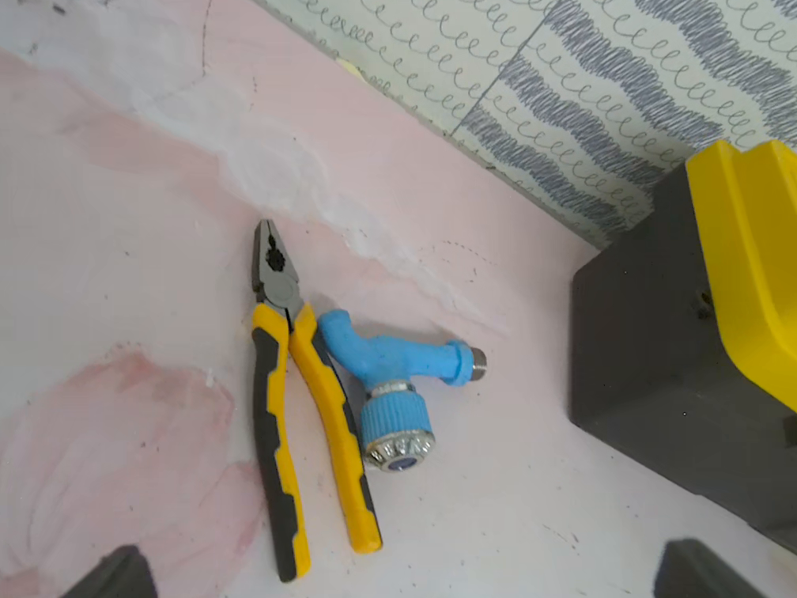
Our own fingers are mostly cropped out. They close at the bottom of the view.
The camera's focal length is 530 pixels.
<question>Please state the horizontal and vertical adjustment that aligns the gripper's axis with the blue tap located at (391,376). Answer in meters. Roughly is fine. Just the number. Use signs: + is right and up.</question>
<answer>-0.01, -0.09</answer>
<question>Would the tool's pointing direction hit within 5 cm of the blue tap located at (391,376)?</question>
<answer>nope</answer>
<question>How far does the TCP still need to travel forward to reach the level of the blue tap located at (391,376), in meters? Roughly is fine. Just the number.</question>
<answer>0.18</answer>
